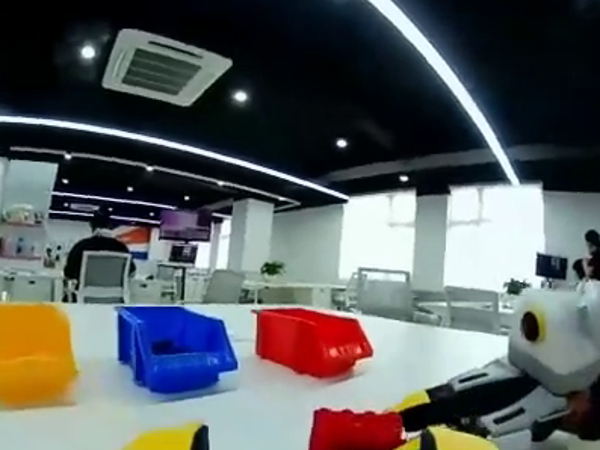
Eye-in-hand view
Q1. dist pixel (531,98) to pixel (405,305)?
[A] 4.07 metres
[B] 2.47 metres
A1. [B]

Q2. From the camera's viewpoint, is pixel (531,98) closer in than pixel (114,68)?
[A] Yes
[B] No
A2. [B]

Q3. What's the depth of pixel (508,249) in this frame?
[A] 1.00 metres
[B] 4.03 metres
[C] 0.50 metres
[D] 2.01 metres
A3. [B]

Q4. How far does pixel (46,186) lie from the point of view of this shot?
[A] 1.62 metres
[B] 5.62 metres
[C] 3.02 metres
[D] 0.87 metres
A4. [C]

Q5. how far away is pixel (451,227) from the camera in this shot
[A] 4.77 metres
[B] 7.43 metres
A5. [A]

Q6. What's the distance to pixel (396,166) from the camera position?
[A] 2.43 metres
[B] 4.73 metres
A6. [B]

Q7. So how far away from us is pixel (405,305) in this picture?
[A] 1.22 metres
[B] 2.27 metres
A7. [B]

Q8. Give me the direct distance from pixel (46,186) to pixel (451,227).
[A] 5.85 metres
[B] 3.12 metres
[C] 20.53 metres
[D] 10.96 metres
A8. [A]

